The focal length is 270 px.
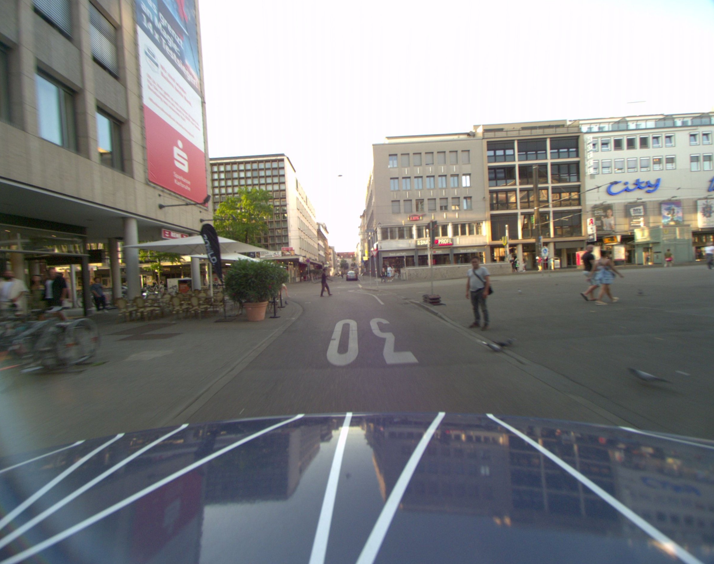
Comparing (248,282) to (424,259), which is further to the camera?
(424,259)

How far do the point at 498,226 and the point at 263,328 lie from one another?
38.6 m

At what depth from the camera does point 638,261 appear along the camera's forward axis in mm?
34636

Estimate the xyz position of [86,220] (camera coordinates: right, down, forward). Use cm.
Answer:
(-994, -226, 969)

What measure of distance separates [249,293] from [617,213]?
5022 centimetres

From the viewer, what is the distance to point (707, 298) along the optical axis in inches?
331

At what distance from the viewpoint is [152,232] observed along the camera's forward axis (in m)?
12.9

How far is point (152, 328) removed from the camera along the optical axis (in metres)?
8.53

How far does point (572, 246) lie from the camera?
38.4 metres

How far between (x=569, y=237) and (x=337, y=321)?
42.3 metres

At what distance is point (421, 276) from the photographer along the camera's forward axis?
30900mm

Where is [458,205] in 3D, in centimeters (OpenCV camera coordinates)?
(1404, -1062, 3819)

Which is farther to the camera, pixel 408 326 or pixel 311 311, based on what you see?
pixel 311 311

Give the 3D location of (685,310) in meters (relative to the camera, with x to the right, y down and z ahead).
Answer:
(8.26, 0.72, 7.14)

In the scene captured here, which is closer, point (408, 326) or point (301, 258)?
point (408, 326)

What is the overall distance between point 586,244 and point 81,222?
5088 centimetres

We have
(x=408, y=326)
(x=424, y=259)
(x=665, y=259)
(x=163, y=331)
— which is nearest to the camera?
(x=408, y=326)

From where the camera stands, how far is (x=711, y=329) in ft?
18.2

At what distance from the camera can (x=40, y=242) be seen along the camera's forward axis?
39.4ft

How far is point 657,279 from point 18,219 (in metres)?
27.2

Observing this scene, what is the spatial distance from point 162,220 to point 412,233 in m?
31.4

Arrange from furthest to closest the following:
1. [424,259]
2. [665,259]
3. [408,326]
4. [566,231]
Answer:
1. [424,259]
2. [566,231]
3. [665,259]
4. [408,326]

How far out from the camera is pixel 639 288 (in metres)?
11.3
